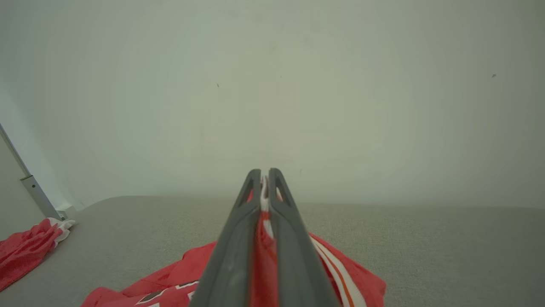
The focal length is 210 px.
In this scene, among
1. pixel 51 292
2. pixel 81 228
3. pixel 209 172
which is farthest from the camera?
pixel 209 172

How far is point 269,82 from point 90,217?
1.739 ft

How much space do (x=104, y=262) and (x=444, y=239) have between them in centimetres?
51.2

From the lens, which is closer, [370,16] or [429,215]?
[429,215]

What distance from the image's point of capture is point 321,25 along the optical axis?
408mm

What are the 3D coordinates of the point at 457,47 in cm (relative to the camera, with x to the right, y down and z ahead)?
(33.9, -22.5, 36.3)

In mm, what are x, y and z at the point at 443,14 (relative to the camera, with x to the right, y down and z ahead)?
(304, -277, 350)

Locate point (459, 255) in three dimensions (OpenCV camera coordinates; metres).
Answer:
(0.232, 0.106, 0.247)

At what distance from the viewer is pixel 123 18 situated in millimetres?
520

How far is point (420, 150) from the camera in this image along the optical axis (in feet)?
1.475

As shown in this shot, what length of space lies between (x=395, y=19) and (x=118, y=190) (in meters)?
1.001

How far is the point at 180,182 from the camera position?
0.687 meters

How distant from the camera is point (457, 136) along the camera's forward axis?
41.9cm

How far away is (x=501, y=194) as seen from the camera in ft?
1.423

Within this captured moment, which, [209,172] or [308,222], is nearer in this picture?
[308,222]

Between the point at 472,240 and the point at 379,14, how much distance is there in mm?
405

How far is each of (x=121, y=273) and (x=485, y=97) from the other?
70.1cm

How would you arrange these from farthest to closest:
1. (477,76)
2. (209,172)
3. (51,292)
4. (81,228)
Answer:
(209,172) → (81,228) → (477,76) → (51,292)

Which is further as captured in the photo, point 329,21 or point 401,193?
point 401,193

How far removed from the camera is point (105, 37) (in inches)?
21.88

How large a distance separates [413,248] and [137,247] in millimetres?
424

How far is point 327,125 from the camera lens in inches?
19.10

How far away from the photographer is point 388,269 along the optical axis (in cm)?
24.5
